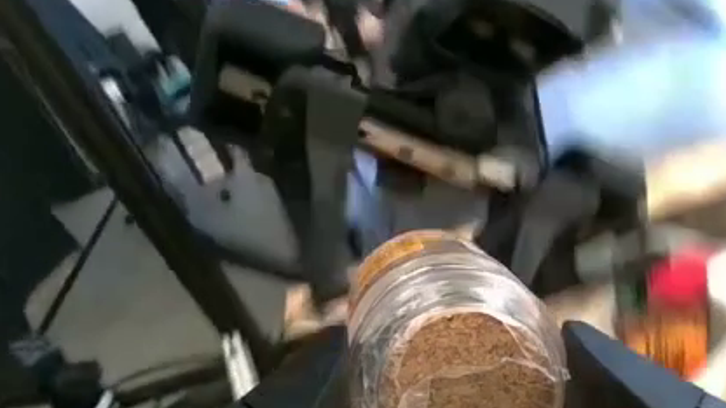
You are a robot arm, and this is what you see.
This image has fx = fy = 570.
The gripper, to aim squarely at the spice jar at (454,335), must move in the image up.
